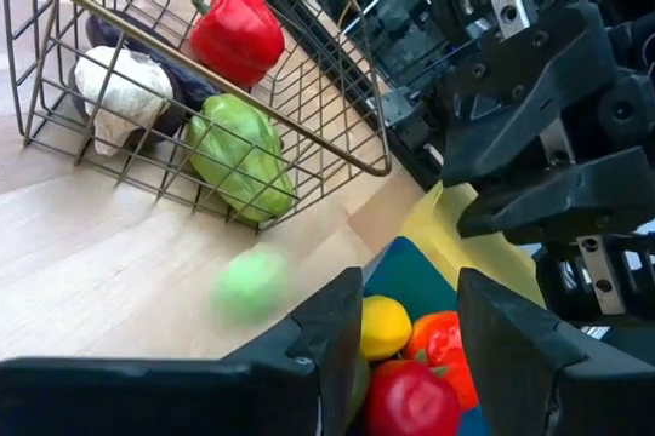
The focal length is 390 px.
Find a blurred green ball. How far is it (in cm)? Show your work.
Location: (250, 285)
Endpoints: (231, 260), (272, 313)
Span in the image = sqrt((272 - 231)^2 + (313 - 260)^2) = 67 px
True span ≈ 4.9 cm
Depth = focal length * true span / span in the image = 390 * 4.9 / 67 = 28.5 cm
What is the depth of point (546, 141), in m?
0.157
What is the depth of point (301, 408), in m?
0.041
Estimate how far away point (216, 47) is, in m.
0.364
